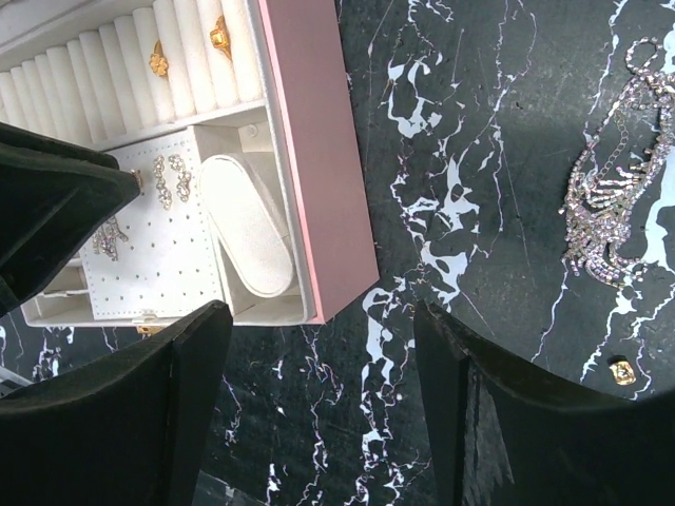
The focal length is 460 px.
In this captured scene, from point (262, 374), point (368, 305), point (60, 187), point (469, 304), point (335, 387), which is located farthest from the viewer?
point (262, 374)

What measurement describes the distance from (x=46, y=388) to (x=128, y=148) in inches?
7.77

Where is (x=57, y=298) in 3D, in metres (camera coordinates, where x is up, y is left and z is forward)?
(-0.031, 0.190, 0.310)

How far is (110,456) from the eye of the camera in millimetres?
72

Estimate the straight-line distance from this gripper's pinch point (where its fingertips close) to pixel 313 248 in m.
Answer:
0.07

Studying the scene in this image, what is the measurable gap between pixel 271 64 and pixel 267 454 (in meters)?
0.29

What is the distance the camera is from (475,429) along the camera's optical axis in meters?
0.08

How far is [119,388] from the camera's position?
0.08m

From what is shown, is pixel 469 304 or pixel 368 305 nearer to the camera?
pixel 469 304

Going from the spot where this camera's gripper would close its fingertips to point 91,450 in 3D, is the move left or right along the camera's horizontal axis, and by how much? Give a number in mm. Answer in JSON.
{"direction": "left", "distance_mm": 30}

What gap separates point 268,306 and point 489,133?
0.15m

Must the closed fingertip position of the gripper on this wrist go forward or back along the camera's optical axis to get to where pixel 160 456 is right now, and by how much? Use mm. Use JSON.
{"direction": "back", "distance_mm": 57}

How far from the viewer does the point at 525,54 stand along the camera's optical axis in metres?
0.22

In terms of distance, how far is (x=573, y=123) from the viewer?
0.22 metres

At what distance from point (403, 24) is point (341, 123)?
6.2cm

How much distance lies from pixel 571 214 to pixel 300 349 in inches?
7.63

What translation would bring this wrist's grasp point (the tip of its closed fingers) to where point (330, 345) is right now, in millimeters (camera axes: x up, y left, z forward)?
(-44, -2, 163)

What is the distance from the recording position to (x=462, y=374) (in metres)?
0.09

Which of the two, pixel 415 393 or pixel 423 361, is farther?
pixel 415 393

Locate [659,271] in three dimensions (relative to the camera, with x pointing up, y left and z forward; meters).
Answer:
(-0.009, -0.157, 0.219)

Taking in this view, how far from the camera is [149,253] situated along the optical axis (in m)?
0.25

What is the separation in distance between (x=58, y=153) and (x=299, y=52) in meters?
0.12

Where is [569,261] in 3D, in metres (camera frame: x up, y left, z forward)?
(-0.005, -0.121, 0.236)

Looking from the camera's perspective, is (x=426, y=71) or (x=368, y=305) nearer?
(x=426, y=71)

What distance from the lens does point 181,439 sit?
0.343ft

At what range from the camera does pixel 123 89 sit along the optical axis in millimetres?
248

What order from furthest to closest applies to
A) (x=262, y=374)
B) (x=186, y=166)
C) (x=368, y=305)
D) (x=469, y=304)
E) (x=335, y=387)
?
(x=262, y=374)
(x=335, y=387)
(x=368, y=305)
(x=469, y=304)
(x=186, y=166)
